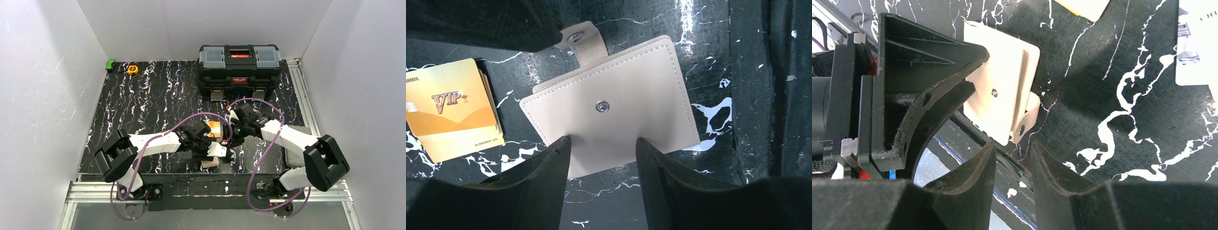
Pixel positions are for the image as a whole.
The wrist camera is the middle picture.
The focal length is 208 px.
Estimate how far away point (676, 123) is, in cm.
13.6
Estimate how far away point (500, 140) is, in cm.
17.7
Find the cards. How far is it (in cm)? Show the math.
Position in the image: (454, 110)
Opposite edges: (436, 65), (462, 155)
Size in the image = sqrt((462 - 436)^2 + (155 - 65)^2) = 94 px
Actual size: about 8.1 cm
Distance from the camera = focal length * actual size / size in the image = 208 * 8.1 / 94 = 17.9 cm
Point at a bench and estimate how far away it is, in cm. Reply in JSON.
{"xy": [712, 29], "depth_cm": 12.8}
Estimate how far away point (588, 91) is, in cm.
13.3
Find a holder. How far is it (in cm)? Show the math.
Position in the image: (621, 86)
Opposite edges: (525, 114), (680, 72)
Size in the image = sqrt((680 - 525)^2 + (114 - 72)^2) = 161 px
Actual size: about 10.6 cm
Distance from the camera = focal length * actual size / size in the image = 208 * 10.6 / 161 = 13.7 cm
